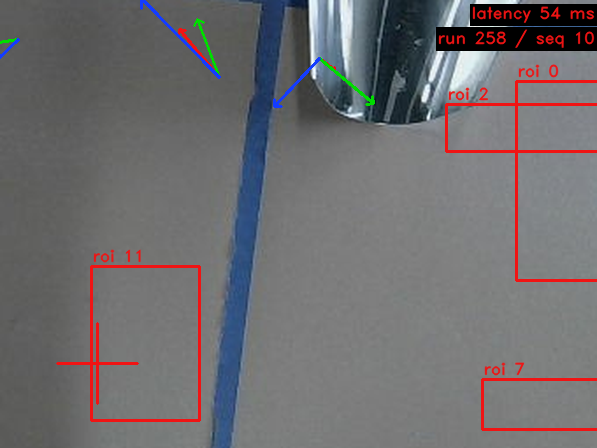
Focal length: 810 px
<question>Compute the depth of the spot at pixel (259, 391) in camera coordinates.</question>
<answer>35.5 cm</answer>
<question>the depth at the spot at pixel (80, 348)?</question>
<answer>34.2 cm</answer>
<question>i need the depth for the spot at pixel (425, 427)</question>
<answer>36.7 cm</answer>
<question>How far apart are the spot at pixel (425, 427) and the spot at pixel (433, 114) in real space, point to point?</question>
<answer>13.6 cm</answer>
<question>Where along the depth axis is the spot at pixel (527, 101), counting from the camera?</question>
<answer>36.0 cm</answer>
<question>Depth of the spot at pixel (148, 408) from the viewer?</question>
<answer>34.9 cm</answer>
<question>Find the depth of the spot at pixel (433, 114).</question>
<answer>33.8 cm</answer>
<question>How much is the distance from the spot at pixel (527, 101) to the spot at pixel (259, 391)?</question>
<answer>17.0 cm</answer>
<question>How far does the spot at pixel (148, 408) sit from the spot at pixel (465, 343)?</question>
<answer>14.0 cm</answer>
